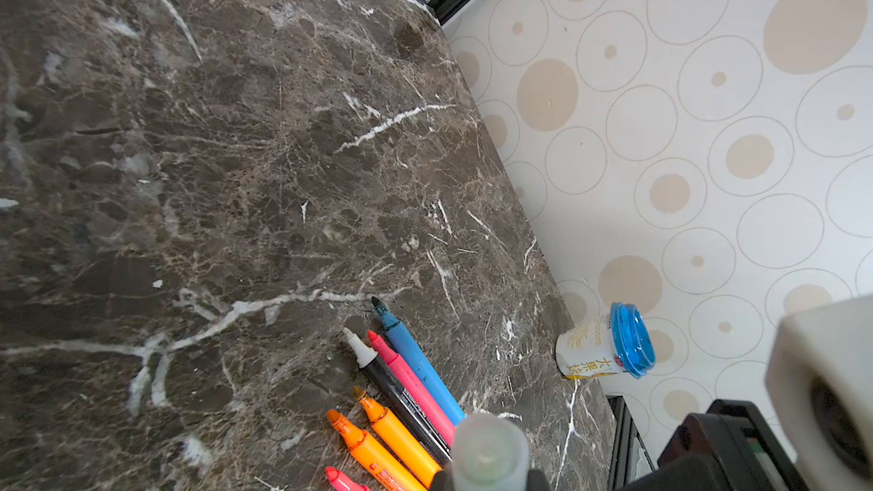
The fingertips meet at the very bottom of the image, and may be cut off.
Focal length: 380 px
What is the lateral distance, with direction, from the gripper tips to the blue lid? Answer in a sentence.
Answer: The left/right gap between the gripper fingers and the blue lid measures 185 millimeters right.
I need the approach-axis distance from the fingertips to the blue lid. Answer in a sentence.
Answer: The along-axis distance from the fingertips to the blue lid works out to 324 millimeters.
